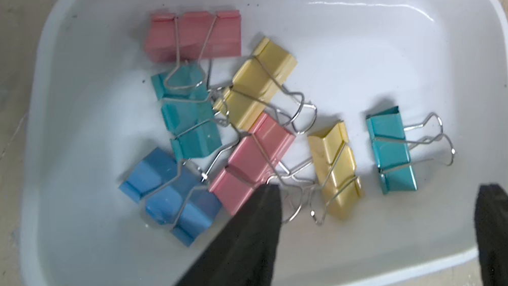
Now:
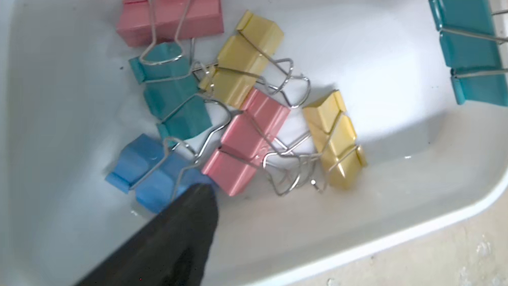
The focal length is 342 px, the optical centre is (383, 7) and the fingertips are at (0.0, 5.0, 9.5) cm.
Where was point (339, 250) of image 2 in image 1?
[333, 283]
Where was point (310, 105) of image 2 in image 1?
[315, 133]
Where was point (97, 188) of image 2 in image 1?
[111, 195]
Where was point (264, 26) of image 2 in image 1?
[280, 56]
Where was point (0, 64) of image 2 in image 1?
[44, 77]
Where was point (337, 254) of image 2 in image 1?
out of view
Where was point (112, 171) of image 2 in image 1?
[125, 180]
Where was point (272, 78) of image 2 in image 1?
[281, 104]
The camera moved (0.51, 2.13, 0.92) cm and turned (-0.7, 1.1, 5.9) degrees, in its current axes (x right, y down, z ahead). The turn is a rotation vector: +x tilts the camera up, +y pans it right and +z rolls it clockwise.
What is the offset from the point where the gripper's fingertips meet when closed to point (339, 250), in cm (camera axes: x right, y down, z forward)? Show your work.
In image 1: (333, 283)
Lens distortion: small
Corrected for the turn = (333, 283) rotated by (0.7, -1.1, -5.9) degrees = (355, 281)
Parallax in y = 281 - 250 = 31 px
Pixels from centre = 281 - 7 = 274 px
Depth = (focal length * move down - pixels from centre * move ahead) / parallax = (342 * 2.13 - 274 * 0.92) / 31 = (728.46 - 252.08) / 31 = 476.38 / 31 = 15.4 cm
Right of the camera: about -2.0 cm
Down from the camera: about 10.3 cm
Offset = (right, down, depth) - fingertips = (-2.0, 10.3, 15.4) - (0.0, 5.0, 9.5) = (-2.0, 5.3, 5.9) cm
Would closing now pinch that exact spot? no
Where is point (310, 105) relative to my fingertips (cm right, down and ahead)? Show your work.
In image 1: (315, 133)
Lens distortion: small
Corrected for the turn = (315, 133) rotated by (0.7, -1.1, -5.9) degrees = (322, 135)
Parallax in y = 135 - 105 = 30 px
Pixels from centre = 135 - 7 = 128 px
Depth = (focal length * move down - pixels from centre * move ahead) / parallax = (342 * 2.13 - 128 * 0.92) / 30 = (728.46 - 117.76) / 30 = 610.7 / 30 = 20.4 cm
Right of the camera: about -4.4 cm
Down from the camera: about 5.4 cm
Offset = (right, down, depth) - fingertips = (-4.4, 5.4, 20.4) - (0.0, 5.0, 9.5) = (-4.4, 0.4, 10.9) cm
Would closing now pinch that exact spot? no
